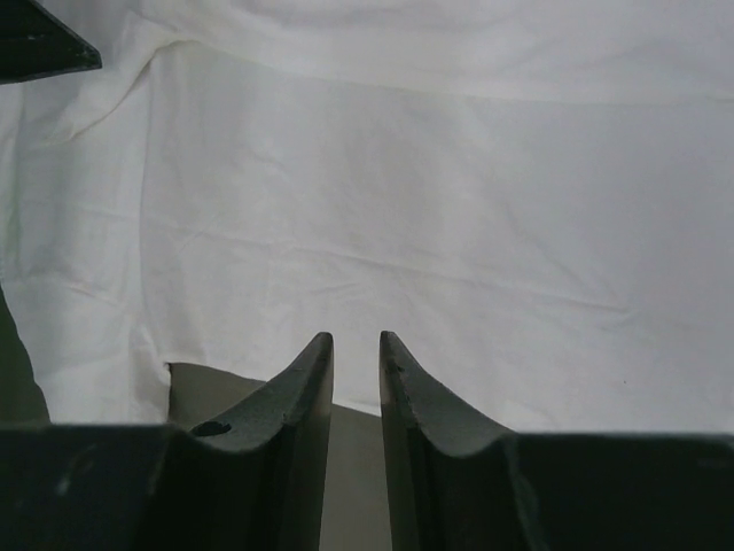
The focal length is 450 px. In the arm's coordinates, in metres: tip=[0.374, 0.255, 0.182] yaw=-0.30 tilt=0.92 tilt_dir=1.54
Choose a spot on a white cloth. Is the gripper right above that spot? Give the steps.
White cloth: at (266, 180)
Spot straight below the gripper: (436, 309)
Gap right in the image ≈ -0.128 m
Gap up in the image ≈ 0.093 m
Image right, in the arm's axes = (cos(yaw), sin(yaw)) = (cos(-0.30), sin(-0.30)) = (0.955, -0.296)
Image up, in the arm's axes = (-sin(yaw), cos(yaw)) = (0.296, 0.955)
Move = gap right × image right + gap up × image up = -0.128 × (0.955, -0.296) + 0.093 × (0.296, 0.955) = (-0.095, 0.127) m
Target = tip + move = (0.374, 0.255) + (-0.095, 0.127) = (0.279, 0.382) m
Distance to move = √((-0.095)² + 0.127²) = 0.159 m
Lined up (within 0.02 m)? 0.159 ≥ 0.02, so no
